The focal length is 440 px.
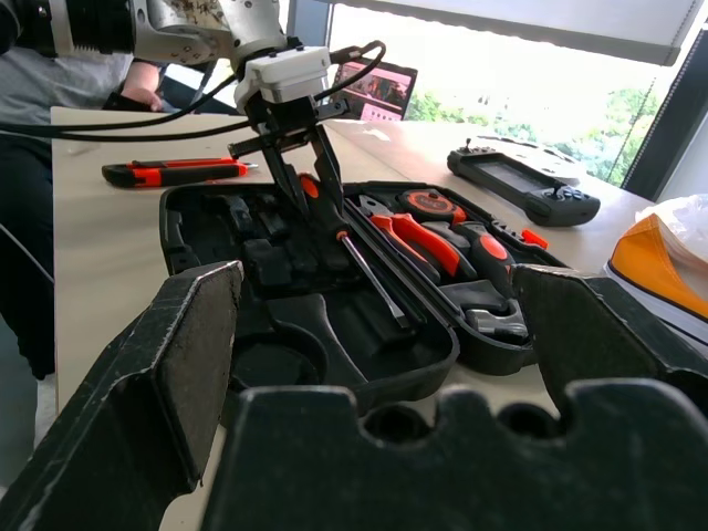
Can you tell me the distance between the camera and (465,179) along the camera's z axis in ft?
2.00

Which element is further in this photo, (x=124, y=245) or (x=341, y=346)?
(x=124, y=245)

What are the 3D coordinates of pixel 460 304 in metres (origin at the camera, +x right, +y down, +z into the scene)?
(0.076, 0.028, 0.295)

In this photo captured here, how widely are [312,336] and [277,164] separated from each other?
6.46 inches

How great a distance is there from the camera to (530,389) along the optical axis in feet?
0.82

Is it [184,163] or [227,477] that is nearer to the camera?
[227,477]

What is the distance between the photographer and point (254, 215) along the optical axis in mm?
358

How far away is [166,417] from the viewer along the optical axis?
0.197 ft

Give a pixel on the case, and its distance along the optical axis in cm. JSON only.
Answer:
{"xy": [333, 365], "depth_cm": 23.3}

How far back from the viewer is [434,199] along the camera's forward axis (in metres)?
0.45

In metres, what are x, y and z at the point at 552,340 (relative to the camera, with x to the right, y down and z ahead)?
(0.039, 0.015, 0.083)

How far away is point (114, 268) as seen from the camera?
306 mm

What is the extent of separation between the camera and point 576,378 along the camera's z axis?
2.92 inches

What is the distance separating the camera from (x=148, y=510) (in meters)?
0.06

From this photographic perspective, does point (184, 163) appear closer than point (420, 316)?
No

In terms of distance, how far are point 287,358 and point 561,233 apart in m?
0.38

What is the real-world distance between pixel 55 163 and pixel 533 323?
0.50 meters

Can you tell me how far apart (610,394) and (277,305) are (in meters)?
0.23
